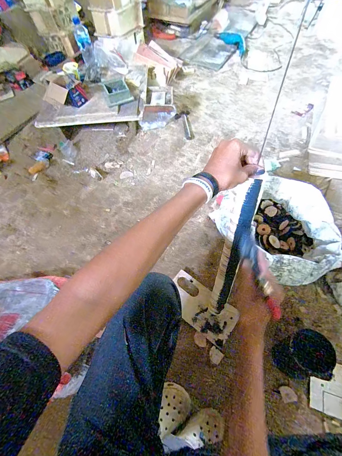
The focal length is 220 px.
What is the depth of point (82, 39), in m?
1.05
